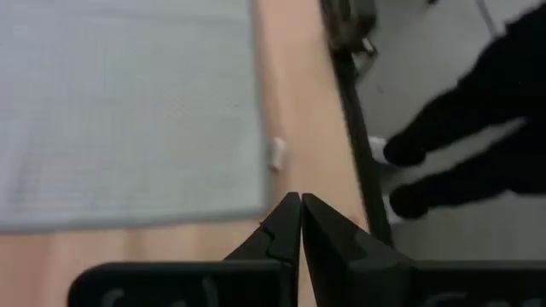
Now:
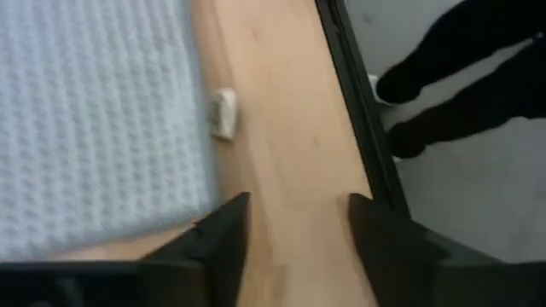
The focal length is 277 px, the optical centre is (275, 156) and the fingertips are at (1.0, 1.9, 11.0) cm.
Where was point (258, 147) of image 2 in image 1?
[295, 181]
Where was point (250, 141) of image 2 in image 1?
[290, 176]
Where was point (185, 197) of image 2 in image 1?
[248, 200]
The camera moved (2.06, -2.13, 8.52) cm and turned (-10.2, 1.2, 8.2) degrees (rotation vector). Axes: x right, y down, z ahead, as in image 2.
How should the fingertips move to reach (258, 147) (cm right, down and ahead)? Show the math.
In image 1: (295, 181)
Lens distortion: small
Without the rotation = (295, 181) rotated by (10.2, -1.2, -8.2) degrees = (289, 129)
Disparity in x = 289 - 258 = 31 px
Pixels from centre = 289 - 275 = 14 px
Depth = (focal length × move right - pixels from centre × move ahead) / disparity = (277 × 2.06 - 14 × 8.52) / 31 = (570.62 - 119.28) / 31 = 451.34 / 31 = 14.6 cm
Right of the camera = (x - centre x) × depth / focal length = (258 - 275) × 14.6 / 277 = -0.9 cm
Down from the camera = (y - centre y) × depth / focal length = (147 - 156) × 14.6 / 277 = -0.5 cm
Offset = (right, down, depth) - fingertips = (-0.9, -0.5, 14.6) - (1.0, 1.9, 11.0) = (-1.9, -2.4, 3.6) cm
Between the fingers? no
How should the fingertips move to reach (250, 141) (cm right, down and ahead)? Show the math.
In image 1: (290, 176)
Lens distortion: small
Without the rotation = (290, 176) rotated by (10.2, -1.2, -8.2) degrees = (283, 125)
Disparity in x = 283 - 250 = 33 px
Pixels from centre = 283 - 275 = 8 px
Depth = (focal length × move right - pixels from centre × move ahead) / disparity = (277 × 2.06 - 8 × 8.52) / 33 = (570.62 - 68.16) / 33 = 502.46 / 33 = 15.2 cm
Right of the camera = (x - centre x) × depth / focal length = (250 - 275) × 15.2 / 277 = -1.4 cm
Down from the camera = (y - centre y) × depth / focal length = (141 - 156) × 15.2 / 277 = -0.8 cm
Offset = (right, down, depth) - fingertips = (-1.4, -0.8, 15.2) - (1.0, 1.9, 11.0) = (-2.4, -2.7, 4.2) cm
Between the fingers? no
